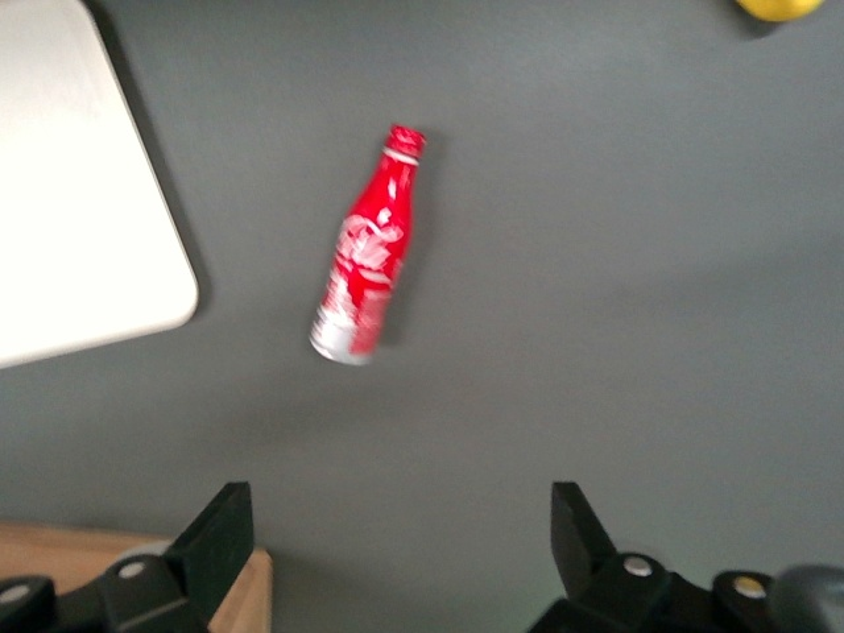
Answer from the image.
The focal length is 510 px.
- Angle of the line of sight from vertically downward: 18 deg
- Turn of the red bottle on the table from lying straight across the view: 72 deg
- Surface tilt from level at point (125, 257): 1 deg
